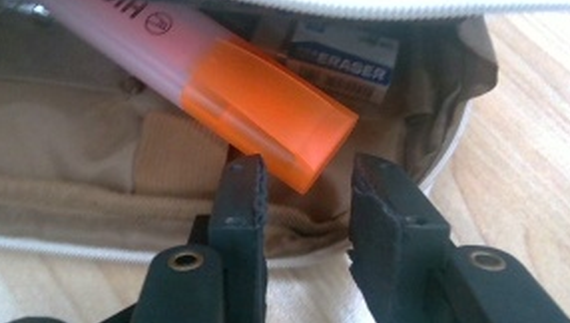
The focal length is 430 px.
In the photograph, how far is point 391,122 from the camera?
0.132 m

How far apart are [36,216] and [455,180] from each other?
120 millimetres

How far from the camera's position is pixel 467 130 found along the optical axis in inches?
5.46

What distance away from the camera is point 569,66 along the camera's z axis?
0.494 feet

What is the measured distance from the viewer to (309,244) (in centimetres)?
11.5

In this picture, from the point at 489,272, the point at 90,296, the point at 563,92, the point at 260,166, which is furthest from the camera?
the point at 563,92

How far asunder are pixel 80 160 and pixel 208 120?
51 millimetres

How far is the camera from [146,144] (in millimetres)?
121

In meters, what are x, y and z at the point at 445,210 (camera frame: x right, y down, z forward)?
(0.047, 0.014, 0.128)

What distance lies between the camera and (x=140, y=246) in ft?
0.376

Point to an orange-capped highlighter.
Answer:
[268, 106]

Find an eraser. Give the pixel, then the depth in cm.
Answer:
(341, 62), 12.8 cm

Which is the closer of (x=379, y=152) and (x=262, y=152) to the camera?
(x=262, y=152)

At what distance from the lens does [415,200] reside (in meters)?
0.078

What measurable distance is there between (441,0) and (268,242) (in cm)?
7.3

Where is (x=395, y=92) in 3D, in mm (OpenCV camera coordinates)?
(33, -21, 131)

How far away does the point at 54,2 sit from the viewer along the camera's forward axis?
116mm

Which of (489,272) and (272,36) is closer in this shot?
(489,272)
